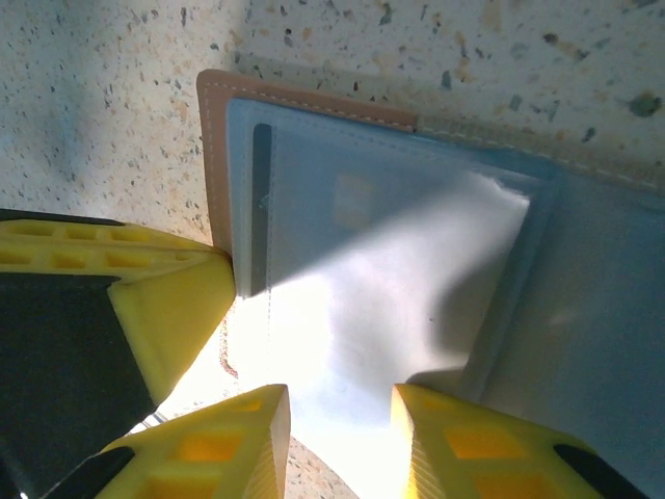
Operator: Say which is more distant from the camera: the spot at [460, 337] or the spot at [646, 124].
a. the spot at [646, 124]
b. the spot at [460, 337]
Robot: b
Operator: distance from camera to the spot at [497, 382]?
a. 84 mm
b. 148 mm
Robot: a
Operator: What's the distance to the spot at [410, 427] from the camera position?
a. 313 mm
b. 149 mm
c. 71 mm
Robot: c
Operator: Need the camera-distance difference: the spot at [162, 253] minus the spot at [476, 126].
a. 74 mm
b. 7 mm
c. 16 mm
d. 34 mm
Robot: d
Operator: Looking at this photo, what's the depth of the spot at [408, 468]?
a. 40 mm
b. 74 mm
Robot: b
